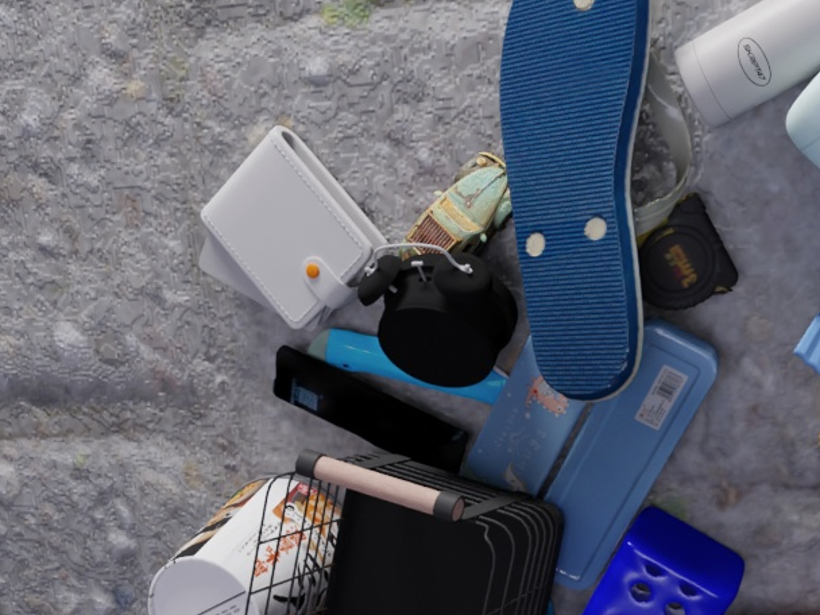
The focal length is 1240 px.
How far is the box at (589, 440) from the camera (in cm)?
82.7
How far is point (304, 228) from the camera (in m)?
0.84
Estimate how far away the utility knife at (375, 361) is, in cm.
86.5
